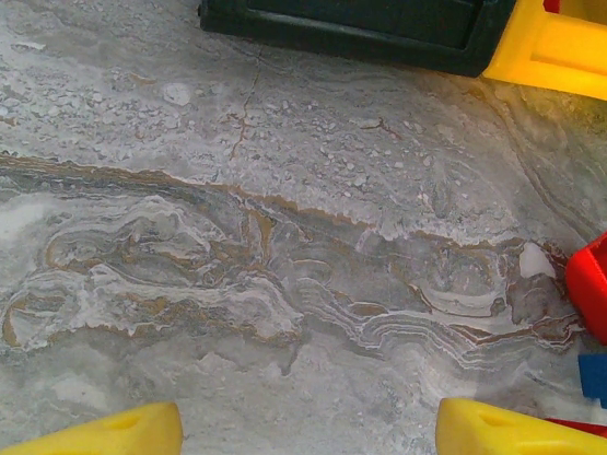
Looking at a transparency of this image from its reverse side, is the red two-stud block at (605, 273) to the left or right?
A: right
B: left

B

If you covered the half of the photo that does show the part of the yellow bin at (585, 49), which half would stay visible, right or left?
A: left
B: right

A

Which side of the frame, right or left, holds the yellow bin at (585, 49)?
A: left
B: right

B

